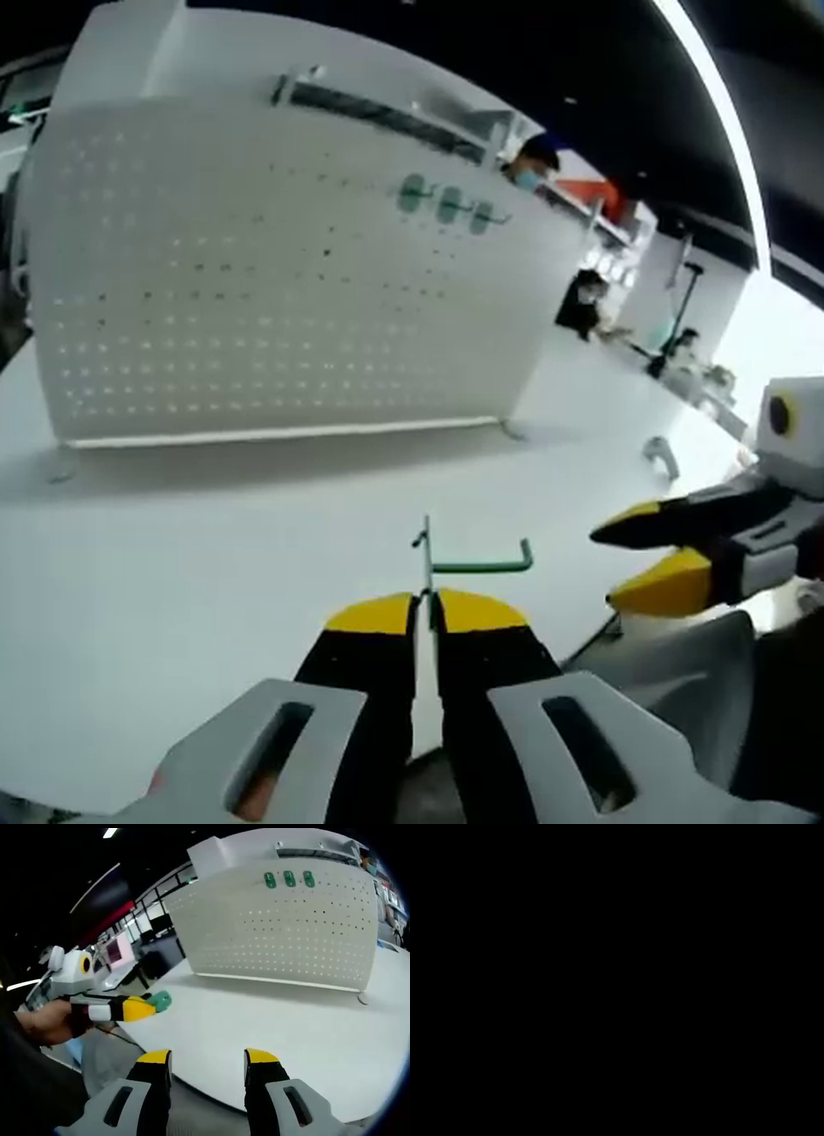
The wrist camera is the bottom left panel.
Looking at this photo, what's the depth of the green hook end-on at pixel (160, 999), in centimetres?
18.9 cm

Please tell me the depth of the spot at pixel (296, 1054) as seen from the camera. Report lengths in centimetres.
21.0 cm

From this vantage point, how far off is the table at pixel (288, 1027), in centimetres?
27.0 cm

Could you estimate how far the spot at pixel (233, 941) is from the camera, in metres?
0.414 m

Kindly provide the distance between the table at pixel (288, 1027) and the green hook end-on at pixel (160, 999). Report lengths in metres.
0.283 m

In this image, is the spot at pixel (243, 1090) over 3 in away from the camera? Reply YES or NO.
YES

